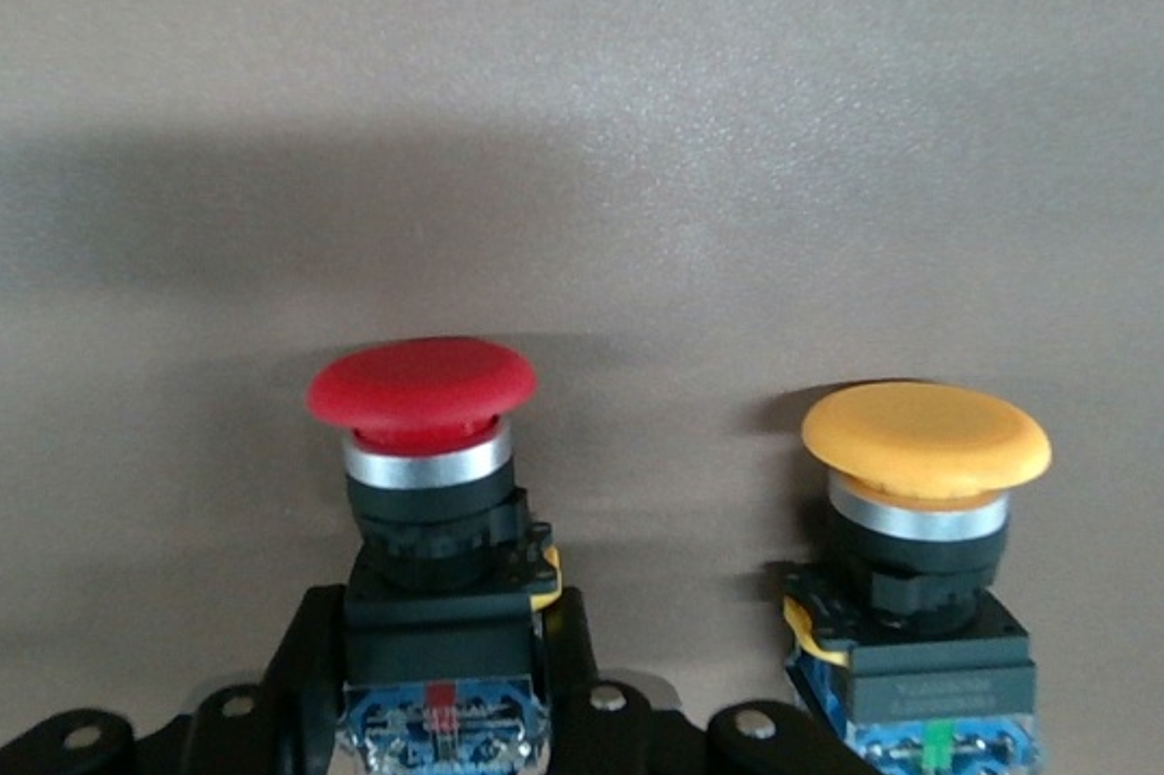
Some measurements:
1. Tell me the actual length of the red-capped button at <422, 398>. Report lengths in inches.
1.4 in
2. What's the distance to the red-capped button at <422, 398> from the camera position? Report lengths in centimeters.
13.2 cm
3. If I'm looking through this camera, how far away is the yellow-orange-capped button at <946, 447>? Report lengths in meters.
0.138 m
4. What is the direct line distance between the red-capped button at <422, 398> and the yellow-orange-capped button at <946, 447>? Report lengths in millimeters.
87 mm
